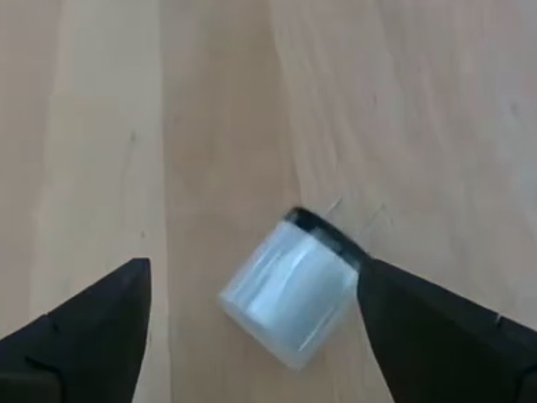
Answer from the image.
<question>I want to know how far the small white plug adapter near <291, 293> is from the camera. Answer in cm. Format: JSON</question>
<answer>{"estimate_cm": 11.6}</answer>
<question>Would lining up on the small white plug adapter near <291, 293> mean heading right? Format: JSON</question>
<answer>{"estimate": true}</answer>
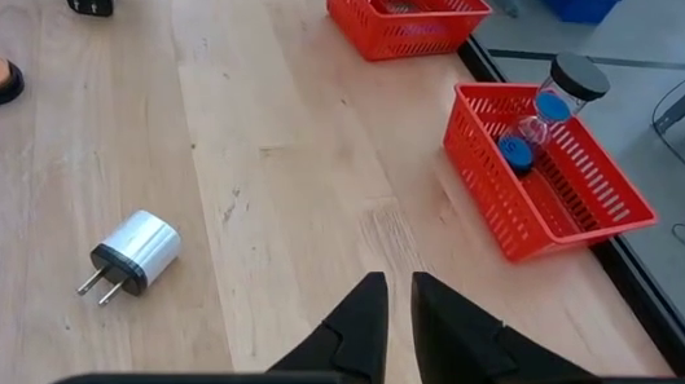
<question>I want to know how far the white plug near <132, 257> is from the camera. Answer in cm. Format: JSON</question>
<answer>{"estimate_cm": 21.2}</answer>
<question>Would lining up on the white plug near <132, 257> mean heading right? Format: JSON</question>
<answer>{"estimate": false}</answer>
